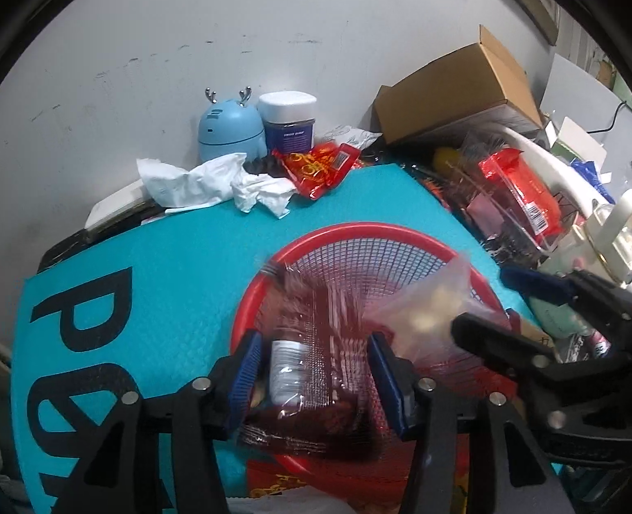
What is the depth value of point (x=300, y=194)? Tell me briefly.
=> The depth is 265 millimetres.
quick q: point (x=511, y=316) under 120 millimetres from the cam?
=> no
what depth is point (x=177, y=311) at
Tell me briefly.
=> Somewhere near 184 millimetres.
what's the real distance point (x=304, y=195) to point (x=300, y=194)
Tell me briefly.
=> ~5 millimetres
